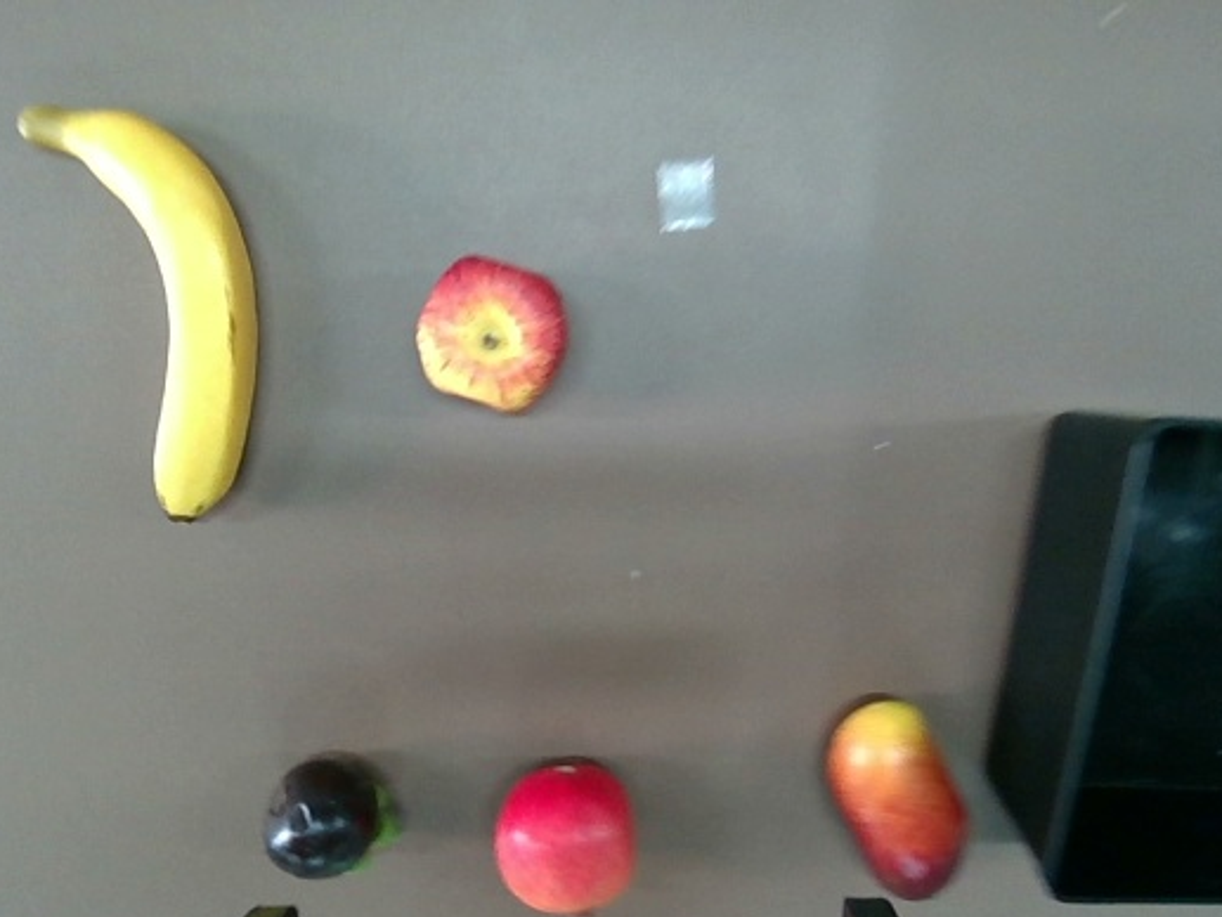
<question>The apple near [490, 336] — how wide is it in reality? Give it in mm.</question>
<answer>approx. 63 millimeters</answer>
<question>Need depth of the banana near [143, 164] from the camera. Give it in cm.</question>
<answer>approx. 40 centimeters</answer>
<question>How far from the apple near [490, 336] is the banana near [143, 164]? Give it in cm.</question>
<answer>approx. 17 centimeters</answer>
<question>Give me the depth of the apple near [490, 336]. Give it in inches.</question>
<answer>approx. 16 inches</answer>
